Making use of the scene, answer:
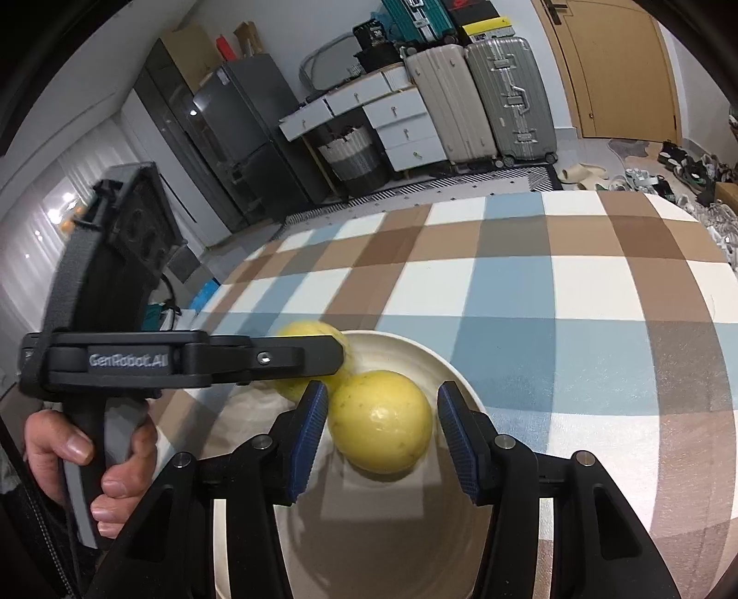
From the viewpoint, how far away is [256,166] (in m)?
1.85

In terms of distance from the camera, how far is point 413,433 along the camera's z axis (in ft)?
0.38

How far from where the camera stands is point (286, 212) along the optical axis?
2.19 meters

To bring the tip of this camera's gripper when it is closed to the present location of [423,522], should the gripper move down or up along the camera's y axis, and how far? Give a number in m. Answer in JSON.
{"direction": "down", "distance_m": 0.064}

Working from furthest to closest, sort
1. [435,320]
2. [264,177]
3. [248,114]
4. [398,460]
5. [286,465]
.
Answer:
[264,177] > [248,114] > [435,320] > [398,460] > [286,465]

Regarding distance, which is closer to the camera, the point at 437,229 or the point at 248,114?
the point at 437,229

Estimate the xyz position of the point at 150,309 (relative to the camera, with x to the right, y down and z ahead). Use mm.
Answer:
(-730, -29, 673)

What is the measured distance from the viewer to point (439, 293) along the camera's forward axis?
22.0cm

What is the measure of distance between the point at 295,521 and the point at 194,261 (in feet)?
6.50

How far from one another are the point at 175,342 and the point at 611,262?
0.917 ft

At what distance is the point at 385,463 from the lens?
0.373 feet

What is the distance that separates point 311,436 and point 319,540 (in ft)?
0.30

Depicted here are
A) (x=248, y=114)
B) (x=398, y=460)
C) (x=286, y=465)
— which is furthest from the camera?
(x=248, y=114)

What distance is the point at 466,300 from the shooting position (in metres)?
0.20

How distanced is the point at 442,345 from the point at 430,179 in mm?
1674

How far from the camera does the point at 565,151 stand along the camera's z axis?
1235 mm

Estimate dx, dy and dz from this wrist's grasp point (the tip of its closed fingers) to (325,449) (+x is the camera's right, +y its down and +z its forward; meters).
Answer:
(-0.037, 0.046, 0.034)

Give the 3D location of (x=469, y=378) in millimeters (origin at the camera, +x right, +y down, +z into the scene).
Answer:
(52, 36, 161)

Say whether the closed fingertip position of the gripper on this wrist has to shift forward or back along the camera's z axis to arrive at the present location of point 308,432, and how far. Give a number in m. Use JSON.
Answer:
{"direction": "back", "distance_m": 0.040}

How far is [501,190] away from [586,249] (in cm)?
124.0

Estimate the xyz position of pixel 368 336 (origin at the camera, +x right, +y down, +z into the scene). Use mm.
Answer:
(-9, 11, 180)

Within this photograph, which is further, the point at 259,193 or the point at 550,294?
the point at 259,193

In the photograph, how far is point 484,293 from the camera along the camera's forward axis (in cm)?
20.0

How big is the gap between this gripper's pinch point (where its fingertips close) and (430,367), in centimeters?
3.5

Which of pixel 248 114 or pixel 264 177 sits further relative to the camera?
pixel 264 177

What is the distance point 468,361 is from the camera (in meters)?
0.17

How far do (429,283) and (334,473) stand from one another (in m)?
0.16
